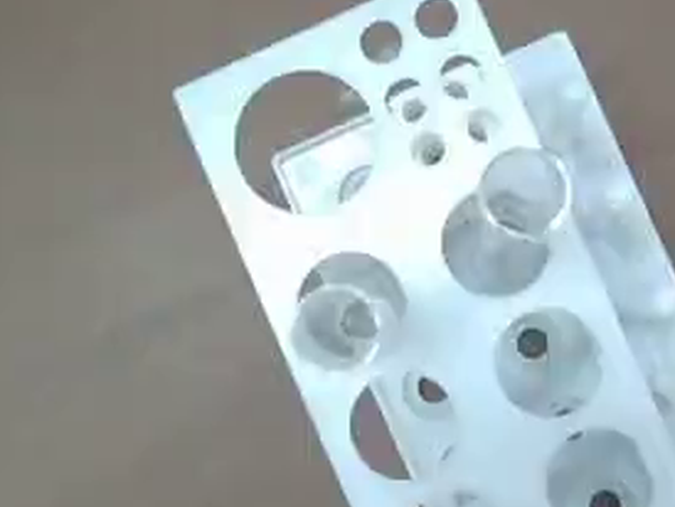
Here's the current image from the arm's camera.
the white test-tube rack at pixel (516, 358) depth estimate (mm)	201
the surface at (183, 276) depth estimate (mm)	317
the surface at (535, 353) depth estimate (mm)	201
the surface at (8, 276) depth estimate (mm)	327
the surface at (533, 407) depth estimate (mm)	200
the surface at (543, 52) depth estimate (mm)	293
